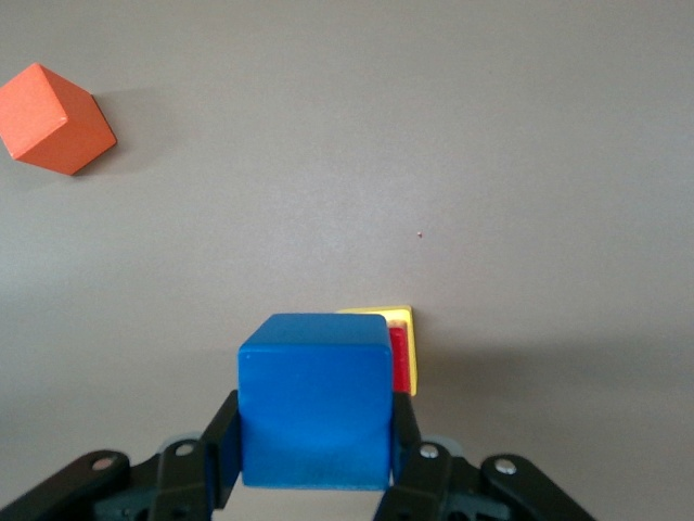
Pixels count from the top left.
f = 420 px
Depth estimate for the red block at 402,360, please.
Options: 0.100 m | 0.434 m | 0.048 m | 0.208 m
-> 0.208 m
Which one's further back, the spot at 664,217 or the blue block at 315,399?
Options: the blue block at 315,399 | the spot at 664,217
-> the spot at 664,217
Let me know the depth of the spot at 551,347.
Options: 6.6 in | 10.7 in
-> 10.7 in
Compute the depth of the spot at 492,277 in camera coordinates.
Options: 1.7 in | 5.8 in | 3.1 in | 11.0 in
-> 11.0 in
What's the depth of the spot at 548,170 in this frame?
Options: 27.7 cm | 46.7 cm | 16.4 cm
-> 27.7 cm
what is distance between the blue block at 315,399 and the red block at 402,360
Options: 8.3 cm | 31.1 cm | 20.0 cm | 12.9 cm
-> 8.3 cm
